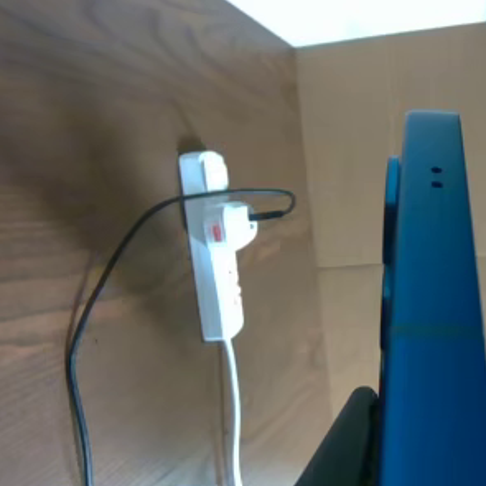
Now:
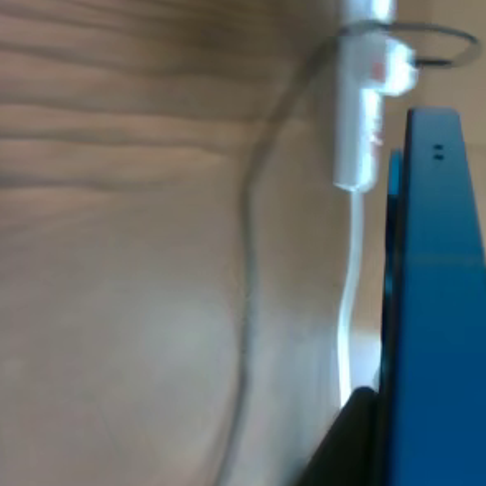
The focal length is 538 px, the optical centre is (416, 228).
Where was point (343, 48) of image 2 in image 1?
[187, 217]
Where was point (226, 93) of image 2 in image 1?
[38, 291]
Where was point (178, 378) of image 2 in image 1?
out of view
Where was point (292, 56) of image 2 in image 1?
[120, 241]
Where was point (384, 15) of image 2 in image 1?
[221, 185]
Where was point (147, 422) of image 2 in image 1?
out of view
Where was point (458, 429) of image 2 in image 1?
on the gripper
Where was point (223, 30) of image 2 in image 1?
[27, 241]
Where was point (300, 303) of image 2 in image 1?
[174, 460]
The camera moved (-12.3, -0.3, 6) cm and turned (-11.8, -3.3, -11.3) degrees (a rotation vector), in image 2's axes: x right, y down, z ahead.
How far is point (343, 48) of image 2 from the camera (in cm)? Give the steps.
In image 1: (187, 217)
Lens distortion: small
With the camera's turn undone = (187, 217) rotated by (11.8, 3.3, 11.3) degrees = (233, 63)
Shift in x = 233 - 343 = -110 px
Pixels from centre = 233 - 416 = -183 px
Depth = (focal length * move right - pixels from centre * move ahead) / shift = (538 * (-12.3) - (-183) * 6) / (-110) = (-6617.4 - (-1098)) / (-110) = -5519.4 / (-110) = 50.2 cm
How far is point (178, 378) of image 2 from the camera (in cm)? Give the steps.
In image 1: out of view, so can't triangulate
Estimated depth ~ 30.8 cm
